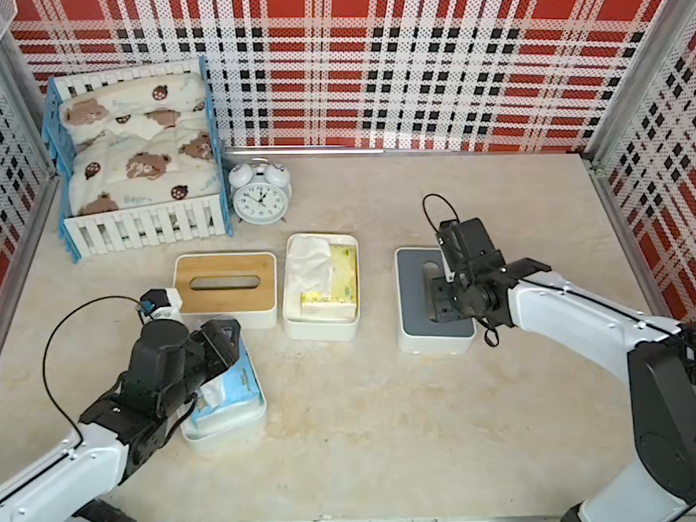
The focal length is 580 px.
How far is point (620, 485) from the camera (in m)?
0.578
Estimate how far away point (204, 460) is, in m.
0.839
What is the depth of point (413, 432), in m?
0.871
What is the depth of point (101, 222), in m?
1.015
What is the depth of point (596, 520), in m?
0.634
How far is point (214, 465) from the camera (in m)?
0.835
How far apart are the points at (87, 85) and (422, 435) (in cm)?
85.6
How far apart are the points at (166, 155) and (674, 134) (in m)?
0.933
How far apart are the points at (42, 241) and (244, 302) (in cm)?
44.1
